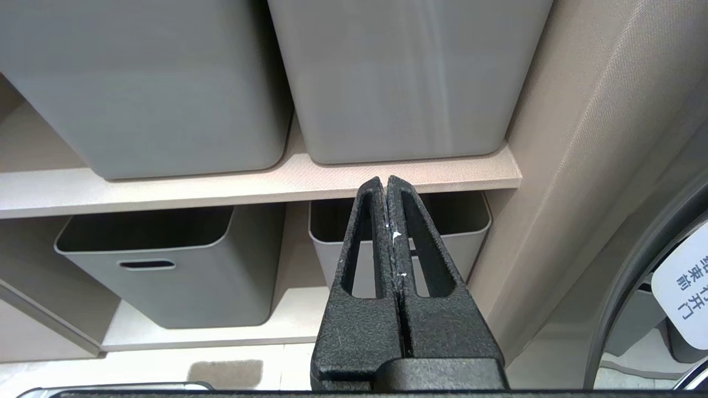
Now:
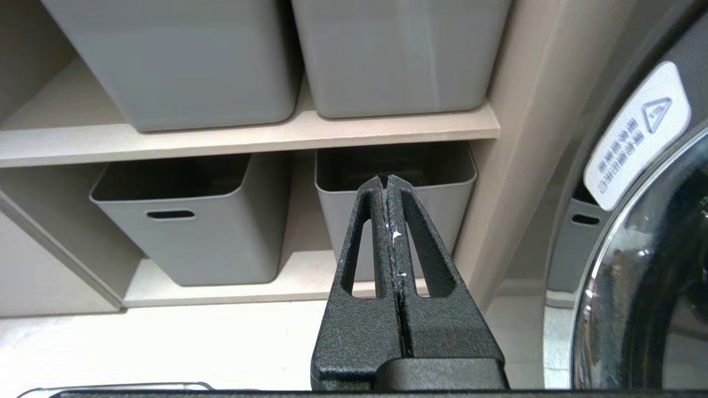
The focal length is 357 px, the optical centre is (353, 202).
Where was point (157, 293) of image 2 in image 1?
[139, 337]
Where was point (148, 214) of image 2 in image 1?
[122, 264]
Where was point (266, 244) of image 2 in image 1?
[256, 289]
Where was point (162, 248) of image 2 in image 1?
[141, 295]
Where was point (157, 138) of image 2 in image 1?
[127, 187]
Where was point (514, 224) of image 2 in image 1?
[534, 280]
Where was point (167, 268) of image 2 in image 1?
[149, 313]
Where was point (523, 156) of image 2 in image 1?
[551, 215]
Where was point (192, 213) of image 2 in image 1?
[171, 263]
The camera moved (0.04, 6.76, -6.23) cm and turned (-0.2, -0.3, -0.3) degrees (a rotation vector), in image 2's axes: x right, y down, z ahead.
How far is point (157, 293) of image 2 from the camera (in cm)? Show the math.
Match in image 1: (139, 337)
Lens distortion: small
Corrected for the turn = (139, 337) rotated by (0.2, 0.3, 0.3) degrees = (141, 334)
Parallax in y = 334 - 293 = 41 px
Pixels from centre = 334 - 202 = 132 px
Depth = (focal length × move down - pixels from centre × move ahead) / parallax = (357 × 6.76 - 132 × (-6.23)) / 41 = (2413.32 - (-822.36)) / 41 = 3235.68 / 41 = 78.9 cm
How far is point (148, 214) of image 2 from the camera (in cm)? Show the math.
Match in image 1: (122, 264)
Lens distortion: small
Corrected for the turn = (122, 264) rotated by (0.2, 0.3, 0.3) degrees = (124, 261)
Parallax in y = 261 - 214 = 47 px
Pixels from centre = 261 - 202 = 59 px
Depth = (focal length × move down - pixels from centre × move ahead) / parallax = (357 × 6.76 - 59 × (-6.23)) / 47 = (2413.32 - (-367.57)) / 47 = 2780.89 / 47 = 59.2 cm
